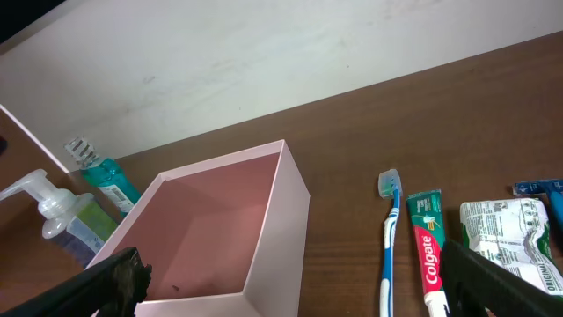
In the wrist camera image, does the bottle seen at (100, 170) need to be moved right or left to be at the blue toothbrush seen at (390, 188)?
Right.
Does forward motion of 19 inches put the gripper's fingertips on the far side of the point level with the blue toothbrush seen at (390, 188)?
Yes.
